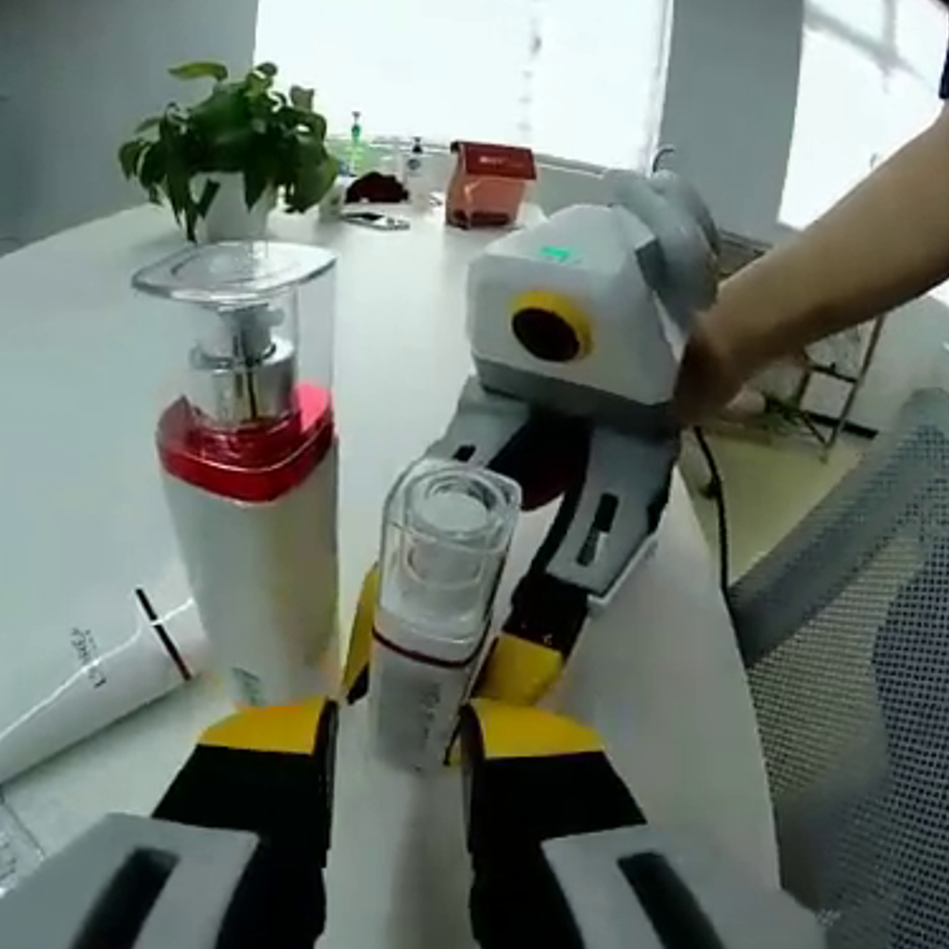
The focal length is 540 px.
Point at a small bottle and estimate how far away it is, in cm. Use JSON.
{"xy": [436, 611], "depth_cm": 12.1}
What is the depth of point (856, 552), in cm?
19.5
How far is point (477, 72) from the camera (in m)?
1.831
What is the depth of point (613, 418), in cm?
18.0
